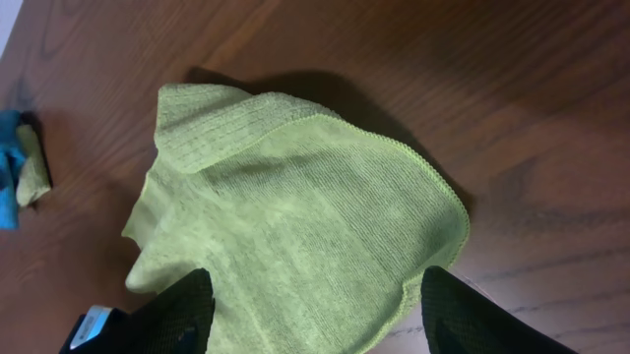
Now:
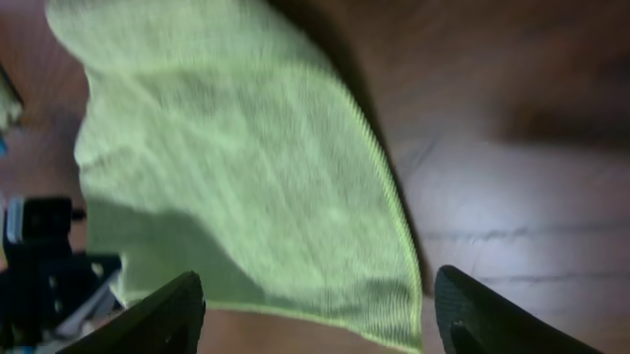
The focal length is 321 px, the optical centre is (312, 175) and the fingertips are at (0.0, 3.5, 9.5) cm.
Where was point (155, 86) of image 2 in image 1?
[212, 176]
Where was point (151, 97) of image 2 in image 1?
[210, 191]
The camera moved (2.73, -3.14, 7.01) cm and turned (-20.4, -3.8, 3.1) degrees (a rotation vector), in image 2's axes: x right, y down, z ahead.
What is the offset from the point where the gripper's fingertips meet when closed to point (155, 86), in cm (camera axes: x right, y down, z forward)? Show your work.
In image 1: (212, 176)
Lens distortion: small
Without the rotation = (212, 176) rotated by (20.4, 3.8, -3.1) degrees = (227, 63)
Parallax in x = 227 - 155 = 72 px
Pixels from centre = 227 - 312 = -85 px
Depth = (focal length * move right - pixels from centre * move ahead) / parallax = (321 * 2.73 - (-85) * 7.01) / 72 = (876.33 - (-595.85)) / 72 = 1472.18 / 72 = 20.4 cm
Right of the camera ~ -10.1 cm
Down from the camera ~ -5.8 cm
Offset = (right, down, depth) - fingertips = (-10.1, -5.8, 20.4) - (0.0, 3.5, 9.5) = (-10.1, -9.3, 10.9) cm
Would closing now pinch that exact spot? no
